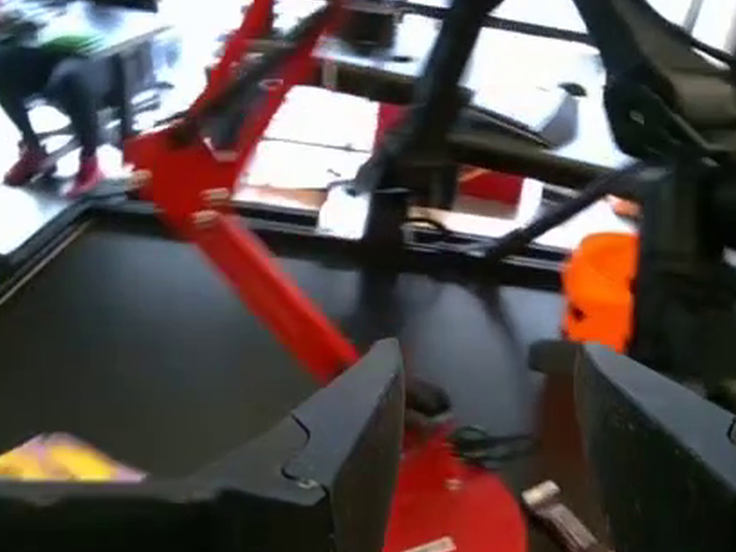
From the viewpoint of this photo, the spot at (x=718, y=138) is 0.330 m away.
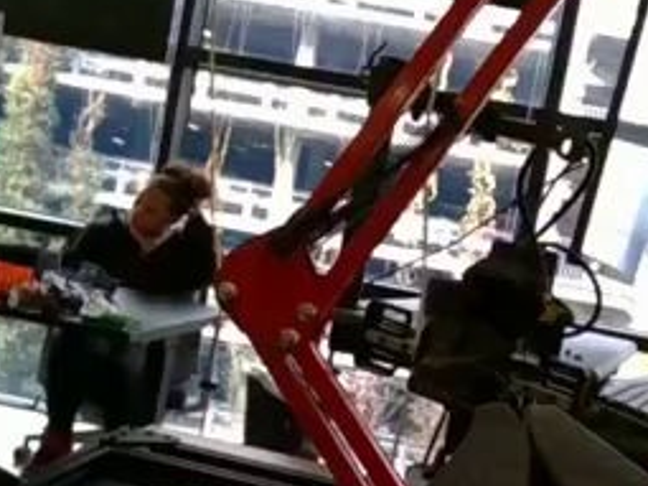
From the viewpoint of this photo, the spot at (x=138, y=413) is 2.347 m away.
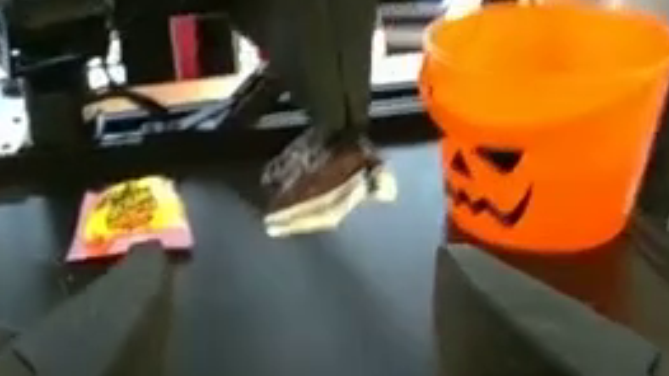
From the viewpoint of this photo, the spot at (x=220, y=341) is 0.441 m away.
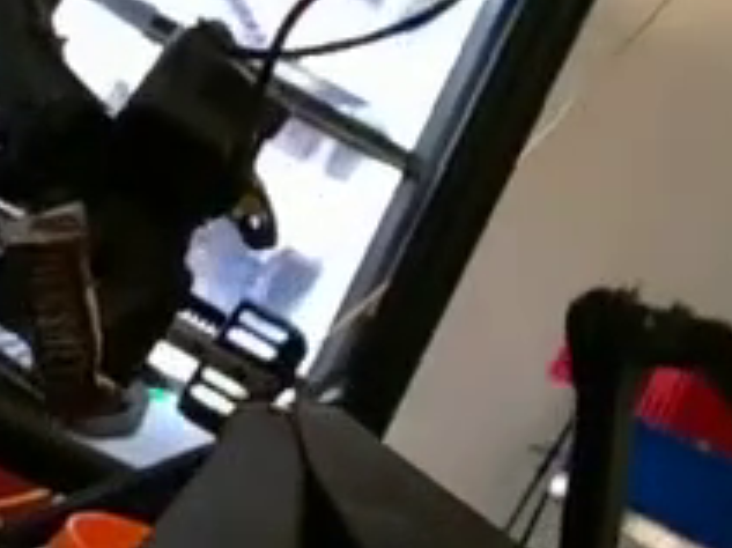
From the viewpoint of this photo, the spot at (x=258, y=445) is 0.089 m away.
